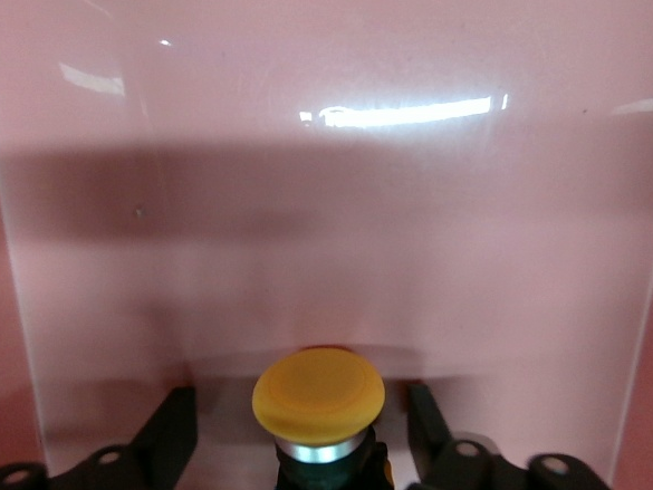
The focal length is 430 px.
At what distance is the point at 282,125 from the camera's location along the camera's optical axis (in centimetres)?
12.9

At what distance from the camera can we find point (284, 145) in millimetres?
130

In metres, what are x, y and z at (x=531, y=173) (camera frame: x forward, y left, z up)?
(0.133, -0.064, 0.022)

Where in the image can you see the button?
(318, 407)

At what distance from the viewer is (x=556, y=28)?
0.402 ft

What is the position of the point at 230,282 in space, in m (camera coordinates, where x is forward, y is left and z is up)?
(0.142, 0.031, -0.012)

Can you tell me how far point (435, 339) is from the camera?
0.15 m

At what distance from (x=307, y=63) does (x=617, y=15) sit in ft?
0.29

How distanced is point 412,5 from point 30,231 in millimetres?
135

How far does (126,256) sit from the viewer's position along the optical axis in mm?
139

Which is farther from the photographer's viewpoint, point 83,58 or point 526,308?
point 526,308

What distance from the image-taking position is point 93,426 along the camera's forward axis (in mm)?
156

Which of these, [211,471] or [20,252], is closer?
[20,252]

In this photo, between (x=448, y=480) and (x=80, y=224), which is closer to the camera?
(x=448, y=480)

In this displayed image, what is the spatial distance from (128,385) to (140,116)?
9.2cm

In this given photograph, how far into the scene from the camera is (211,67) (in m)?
0.12

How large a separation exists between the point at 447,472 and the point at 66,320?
0.416 feet

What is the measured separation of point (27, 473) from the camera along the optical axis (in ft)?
0.33
